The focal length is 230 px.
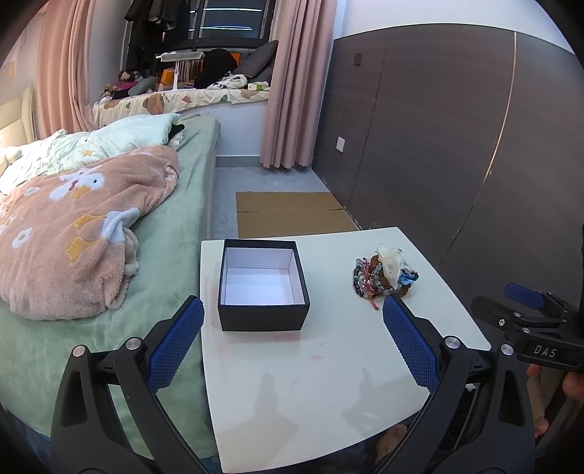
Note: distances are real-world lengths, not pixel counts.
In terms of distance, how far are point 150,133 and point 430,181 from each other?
1.115 meters

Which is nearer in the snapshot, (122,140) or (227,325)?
(227,325)

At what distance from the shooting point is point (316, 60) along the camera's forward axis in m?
1.294

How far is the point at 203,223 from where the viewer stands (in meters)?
0.503

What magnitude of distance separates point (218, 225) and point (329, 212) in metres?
0.684

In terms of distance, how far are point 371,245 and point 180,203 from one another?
0.446 m

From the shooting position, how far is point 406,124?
33.17 inches

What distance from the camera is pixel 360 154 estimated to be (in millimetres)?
1230

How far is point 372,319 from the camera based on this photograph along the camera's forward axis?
30.6cm

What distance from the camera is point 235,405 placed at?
186 mm

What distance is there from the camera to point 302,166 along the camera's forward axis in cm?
197.6

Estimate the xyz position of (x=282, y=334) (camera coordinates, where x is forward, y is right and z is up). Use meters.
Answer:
(0.273, -0.012, -0.132)

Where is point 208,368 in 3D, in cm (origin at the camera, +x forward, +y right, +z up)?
(21.5, -9.7, -15.8)

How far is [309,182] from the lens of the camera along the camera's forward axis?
173.1 centimetres

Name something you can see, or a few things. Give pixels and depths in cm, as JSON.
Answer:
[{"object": "green bed", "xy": [175, 226], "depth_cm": 41.8}, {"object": "white tabletop", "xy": [329, 383], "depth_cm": 22.3}, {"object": "open black box", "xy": [263, 284], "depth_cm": 33.3}]

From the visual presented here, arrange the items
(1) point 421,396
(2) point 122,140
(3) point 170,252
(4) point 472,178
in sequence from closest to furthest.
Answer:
(1) point 421,396, (3) point 170,252, (4) point 472,178, (2) point 122,140

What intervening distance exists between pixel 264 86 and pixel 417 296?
1744 mm

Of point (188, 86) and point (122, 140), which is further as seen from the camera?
point (188, 86)
